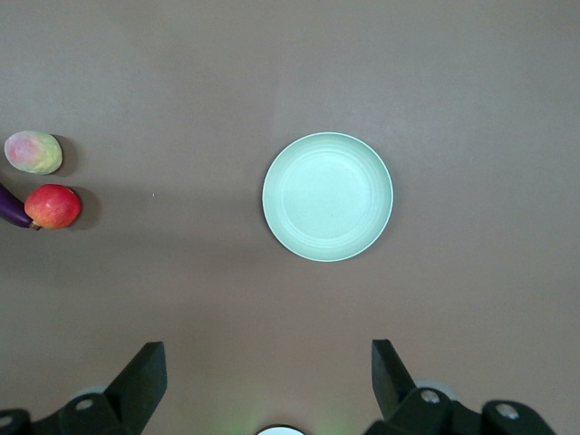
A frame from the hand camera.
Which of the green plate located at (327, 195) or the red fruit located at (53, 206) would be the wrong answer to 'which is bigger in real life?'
The red fruit
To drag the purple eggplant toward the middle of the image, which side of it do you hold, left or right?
Right
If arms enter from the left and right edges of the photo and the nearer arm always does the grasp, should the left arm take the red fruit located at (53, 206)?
Yes
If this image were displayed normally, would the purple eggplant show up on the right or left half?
Left
